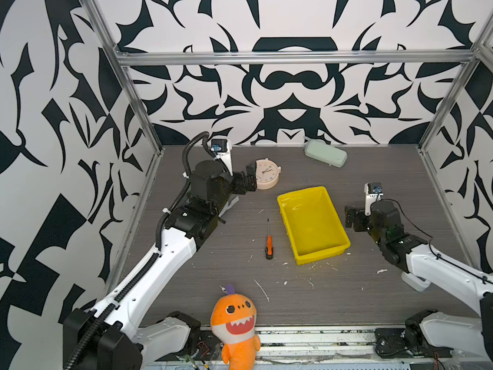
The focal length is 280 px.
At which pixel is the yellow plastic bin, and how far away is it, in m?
(316, 231), 0.987 m
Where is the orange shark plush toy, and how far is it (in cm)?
(232, 319), 72.1 cm
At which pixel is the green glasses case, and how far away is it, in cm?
(317, 150), 119.3 cm
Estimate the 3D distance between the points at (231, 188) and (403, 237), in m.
0.427
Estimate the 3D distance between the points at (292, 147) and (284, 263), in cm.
55.1
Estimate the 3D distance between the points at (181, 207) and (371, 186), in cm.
49.9
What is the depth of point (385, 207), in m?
0.675
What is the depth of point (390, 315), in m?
0.804
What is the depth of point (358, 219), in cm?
79.9
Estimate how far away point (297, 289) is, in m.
0.858
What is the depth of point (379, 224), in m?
0.686
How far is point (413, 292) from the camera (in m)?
0.845
